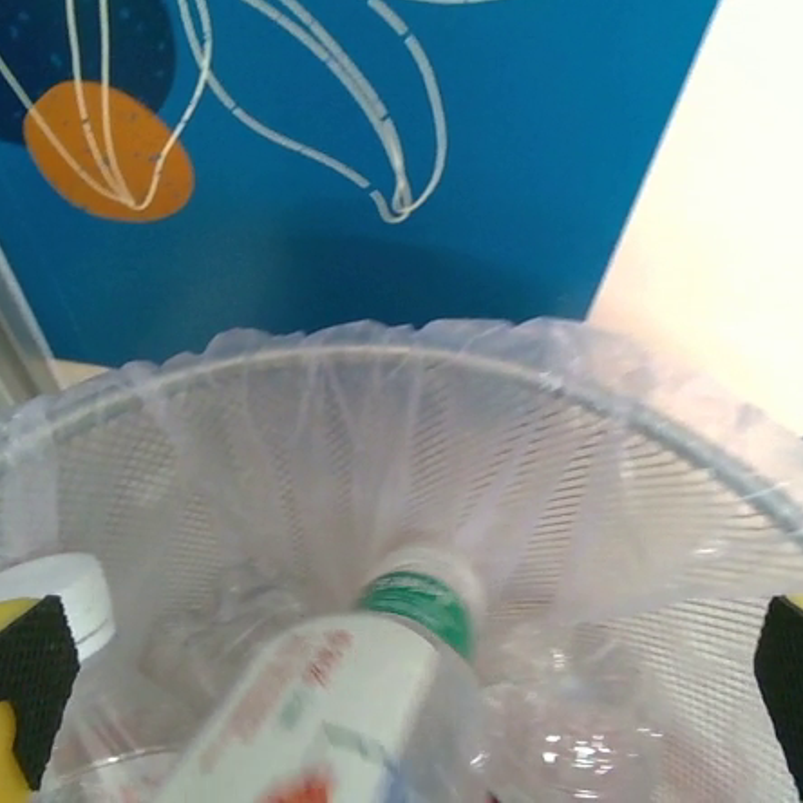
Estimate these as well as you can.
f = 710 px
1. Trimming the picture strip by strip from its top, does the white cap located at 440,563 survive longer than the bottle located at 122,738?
no
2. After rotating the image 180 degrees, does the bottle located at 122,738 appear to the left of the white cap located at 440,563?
no
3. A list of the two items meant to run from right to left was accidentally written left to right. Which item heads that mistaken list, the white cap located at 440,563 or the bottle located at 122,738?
the bottle
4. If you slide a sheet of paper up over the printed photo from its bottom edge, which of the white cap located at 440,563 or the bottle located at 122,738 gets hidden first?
the bottle
